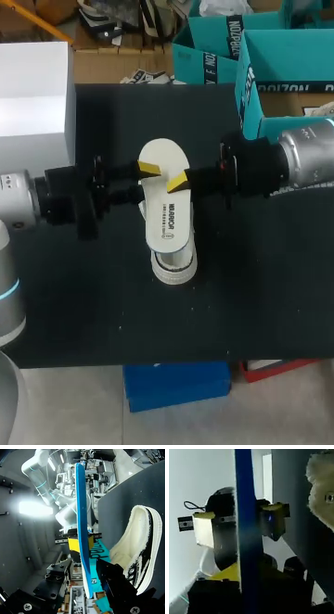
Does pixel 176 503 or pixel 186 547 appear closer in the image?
pixel 176 503

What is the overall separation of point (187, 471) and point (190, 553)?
791 millimetres

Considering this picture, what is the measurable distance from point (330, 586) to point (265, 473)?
1234 millimetres

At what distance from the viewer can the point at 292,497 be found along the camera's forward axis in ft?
1.561

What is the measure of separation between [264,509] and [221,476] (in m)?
1.311

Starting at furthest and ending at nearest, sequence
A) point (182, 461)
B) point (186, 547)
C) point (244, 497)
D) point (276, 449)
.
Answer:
point (186, 547), point (182, 461), point (276, 449), point (244, 497)

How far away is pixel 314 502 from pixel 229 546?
0.134 meters

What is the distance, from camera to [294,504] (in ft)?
1.514

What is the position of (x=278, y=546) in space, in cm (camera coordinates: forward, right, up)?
(179.7, 28.1, -15.8)

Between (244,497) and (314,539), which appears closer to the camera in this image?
(244,497)

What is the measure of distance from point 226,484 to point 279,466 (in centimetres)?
96.8

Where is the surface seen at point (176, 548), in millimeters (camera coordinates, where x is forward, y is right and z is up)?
(1615, -730, -184)

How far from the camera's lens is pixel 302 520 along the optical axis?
418 millimetres

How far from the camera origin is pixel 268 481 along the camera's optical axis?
132.5 cm

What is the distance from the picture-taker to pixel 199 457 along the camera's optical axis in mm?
1322

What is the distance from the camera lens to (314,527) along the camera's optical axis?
358 millimetres

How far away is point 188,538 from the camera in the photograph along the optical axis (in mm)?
1591

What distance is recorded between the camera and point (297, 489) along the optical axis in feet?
1.417

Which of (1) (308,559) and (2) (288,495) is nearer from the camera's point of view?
(1) (308,559)

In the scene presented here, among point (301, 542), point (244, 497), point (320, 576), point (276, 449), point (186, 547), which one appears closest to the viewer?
point (244, 497)

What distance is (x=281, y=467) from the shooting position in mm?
529

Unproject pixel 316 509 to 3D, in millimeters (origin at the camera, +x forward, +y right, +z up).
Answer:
(136, 53, 17)

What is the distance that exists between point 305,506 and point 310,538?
0.246 feet
